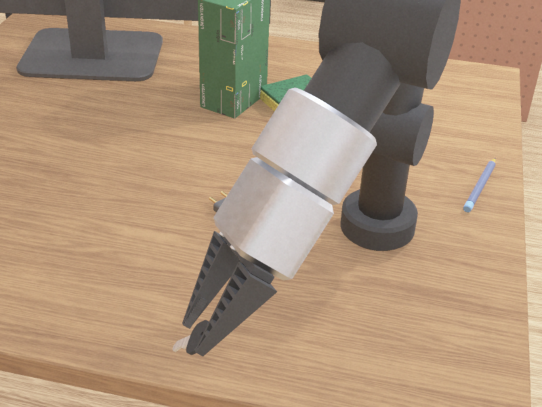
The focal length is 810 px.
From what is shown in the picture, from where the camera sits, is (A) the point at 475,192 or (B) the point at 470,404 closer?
(B) the point at 470,404

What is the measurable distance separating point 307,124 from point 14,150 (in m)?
0.709

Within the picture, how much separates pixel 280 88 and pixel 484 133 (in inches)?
12.33

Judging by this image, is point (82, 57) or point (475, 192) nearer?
point (475, 192)

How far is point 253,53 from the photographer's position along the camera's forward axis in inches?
47.07

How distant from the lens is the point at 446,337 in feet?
2.830

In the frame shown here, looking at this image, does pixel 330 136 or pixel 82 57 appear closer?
pixel 330 136

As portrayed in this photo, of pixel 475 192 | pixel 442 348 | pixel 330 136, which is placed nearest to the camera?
pixel 330 136

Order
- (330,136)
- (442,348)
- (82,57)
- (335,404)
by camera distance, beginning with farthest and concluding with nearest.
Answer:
(82,57) > (442,348) > (335,404) > (330,136)

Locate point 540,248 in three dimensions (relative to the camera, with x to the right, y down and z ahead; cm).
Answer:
(67.9, 11.4, 204.3)

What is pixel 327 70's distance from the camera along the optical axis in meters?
0.537

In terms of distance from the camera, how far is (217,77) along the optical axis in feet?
3.897

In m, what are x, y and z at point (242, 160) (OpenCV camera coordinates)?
(-0.040, -0.060, 1.123)

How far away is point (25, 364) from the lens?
2.710 feet

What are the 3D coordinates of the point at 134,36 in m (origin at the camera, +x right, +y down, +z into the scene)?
(-0.237, -0.290, 1.406)

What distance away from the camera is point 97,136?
1.160 metres

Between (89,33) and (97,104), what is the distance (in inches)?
5.73

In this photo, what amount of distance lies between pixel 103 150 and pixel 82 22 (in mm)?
276

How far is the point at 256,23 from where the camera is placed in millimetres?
1172

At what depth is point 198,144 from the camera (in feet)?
3.777

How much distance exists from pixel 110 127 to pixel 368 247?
441mm

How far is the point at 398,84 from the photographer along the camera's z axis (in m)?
0.547

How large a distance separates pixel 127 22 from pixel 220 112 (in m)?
0.368
